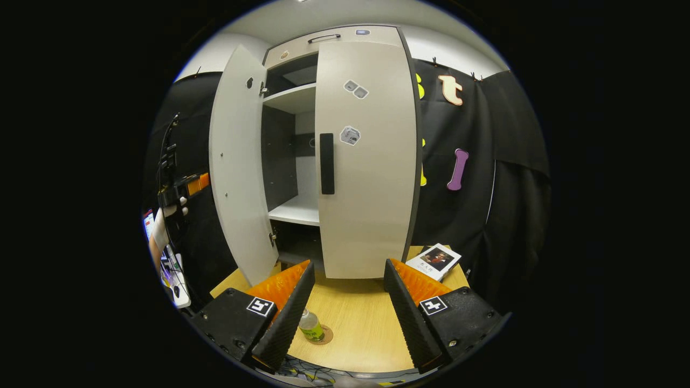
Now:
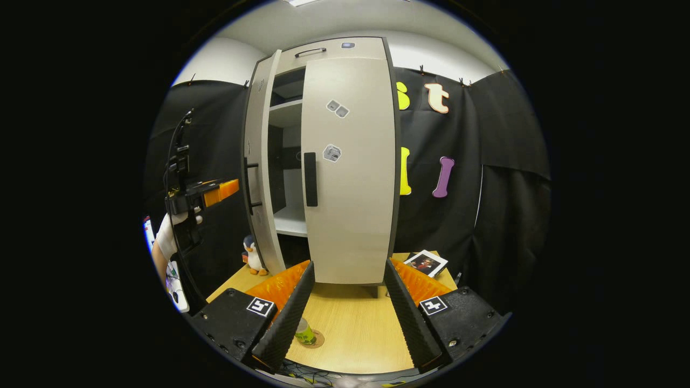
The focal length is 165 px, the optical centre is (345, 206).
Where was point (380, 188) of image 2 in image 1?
[400, 175]
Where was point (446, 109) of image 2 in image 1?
[460, 101]
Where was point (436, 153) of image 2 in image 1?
[451, 145]
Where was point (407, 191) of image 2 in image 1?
[423, 181]
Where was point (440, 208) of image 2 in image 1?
[453, 202]
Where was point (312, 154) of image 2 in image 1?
[330, 135]
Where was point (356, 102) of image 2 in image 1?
[374, 84]
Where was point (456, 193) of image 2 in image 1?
[469, 187]
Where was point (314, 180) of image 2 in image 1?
[331, 164]
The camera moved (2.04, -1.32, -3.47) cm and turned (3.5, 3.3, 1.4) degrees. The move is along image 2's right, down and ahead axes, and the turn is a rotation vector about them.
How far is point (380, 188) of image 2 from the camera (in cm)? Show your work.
Same point in image 1: (400, 175)
Lens distortion: too large to triangulate
Depth by eye: about 42.3 cm
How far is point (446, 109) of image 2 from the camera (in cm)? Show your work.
Same point in image 1: (460, 101)
Lens distortion: too large to triangulate
Depth by eye: about 74.4 cm
